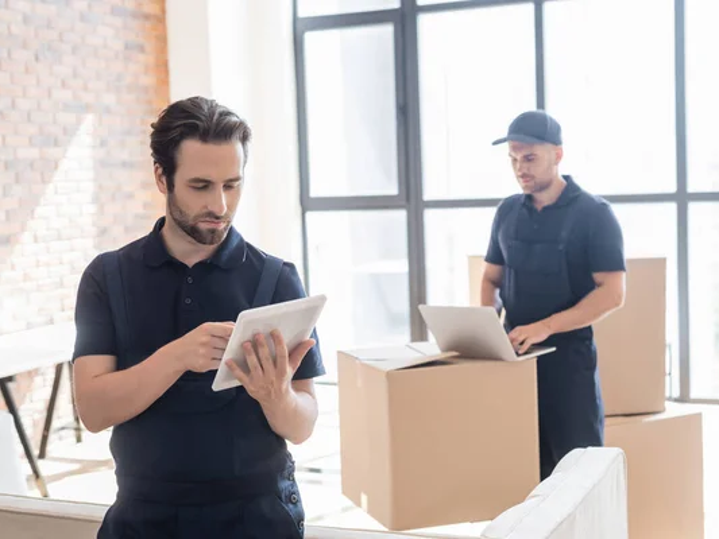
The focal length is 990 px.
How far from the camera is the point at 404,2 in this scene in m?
5.98

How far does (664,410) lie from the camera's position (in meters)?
3.30

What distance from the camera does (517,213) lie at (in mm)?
3078

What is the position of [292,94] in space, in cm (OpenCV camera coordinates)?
(-43, -111, 632)

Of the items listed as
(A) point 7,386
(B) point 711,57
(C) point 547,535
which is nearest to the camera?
(C) point 547,535

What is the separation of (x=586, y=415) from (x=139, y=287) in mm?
1807

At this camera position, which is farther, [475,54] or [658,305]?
[475,54]

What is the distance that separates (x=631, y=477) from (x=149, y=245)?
2.25m

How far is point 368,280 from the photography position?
20.7ft

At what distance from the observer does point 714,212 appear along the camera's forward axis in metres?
5.56

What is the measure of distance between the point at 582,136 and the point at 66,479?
11.2 ft

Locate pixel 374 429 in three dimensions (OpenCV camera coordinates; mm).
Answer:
(42, 450, 2794)

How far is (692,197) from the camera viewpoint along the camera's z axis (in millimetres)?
5554

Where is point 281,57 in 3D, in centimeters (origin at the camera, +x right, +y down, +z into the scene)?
(-49, -133, 620)

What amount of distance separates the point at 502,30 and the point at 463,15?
0.85 ft

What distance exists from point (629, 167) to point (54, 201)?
319 centimetres

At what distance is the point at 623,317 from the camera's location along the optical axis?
3.26 meters

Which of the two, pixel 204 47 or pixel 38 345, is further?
pixel 204 47

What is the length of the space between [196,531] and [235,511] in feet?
0.19

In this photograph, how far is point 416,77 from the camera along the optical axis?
603 cm

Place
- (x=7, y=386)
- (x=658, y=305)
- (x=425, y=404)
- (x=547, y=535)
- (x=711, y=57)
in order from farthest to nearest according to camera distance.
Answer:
(x=711, y=57) → (x=7, y=386) → (x=658, y=305) → (x=425, y=404) → (x=547, y=535)

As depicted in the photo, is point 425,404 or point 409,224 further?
point 409,224

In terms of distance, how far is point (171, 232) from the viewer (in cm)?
147
